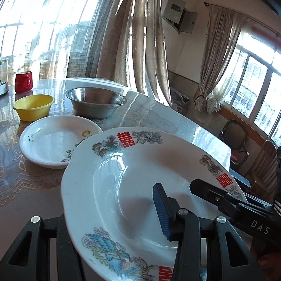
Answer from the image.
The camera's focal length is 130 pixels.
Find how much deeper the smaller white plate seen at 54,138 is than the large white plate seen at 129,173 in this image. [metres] 0.072
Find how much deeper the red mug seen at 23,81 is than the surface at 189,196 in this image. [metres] 0.186
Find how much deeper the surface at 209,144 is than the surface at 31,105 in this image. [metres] 0.184
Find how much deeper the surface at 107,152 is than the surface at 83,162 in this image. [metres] 0.028
